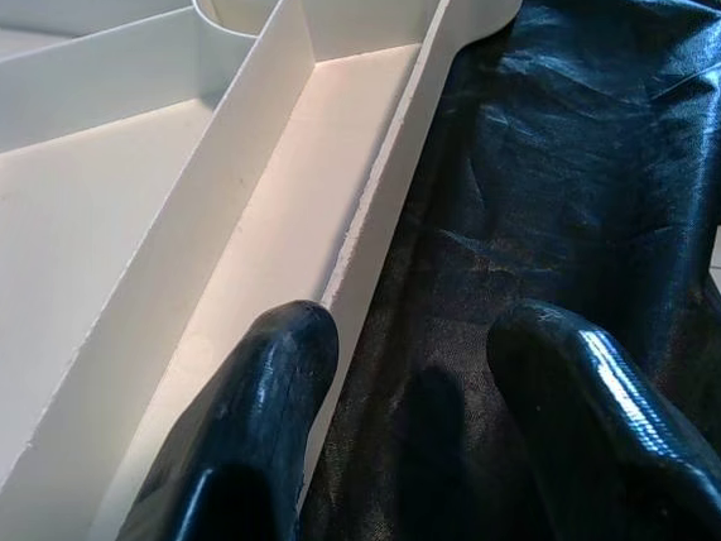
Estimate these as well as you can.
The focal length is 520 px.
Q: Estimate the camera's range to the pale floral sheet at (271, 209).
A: no pale floral sheet visible
